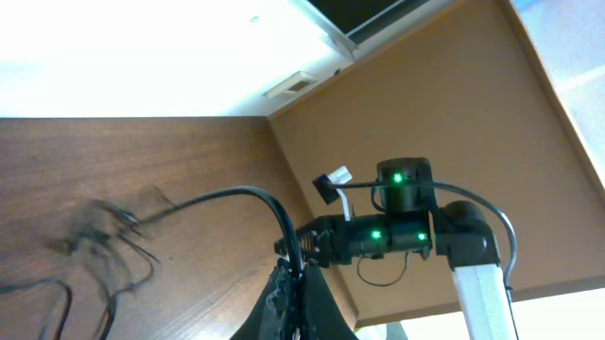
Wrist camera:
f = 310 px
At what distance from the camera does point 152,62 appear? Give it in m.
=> About 0.480m.
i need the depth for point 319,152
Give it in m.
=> About 1.083m.
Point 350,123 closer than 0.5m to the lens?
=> Nope.
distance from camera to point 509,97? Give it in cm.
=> About 84.7cm.
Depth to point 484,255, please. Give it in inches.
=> About 14.7in.
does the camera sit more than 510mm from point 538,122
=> Yep.
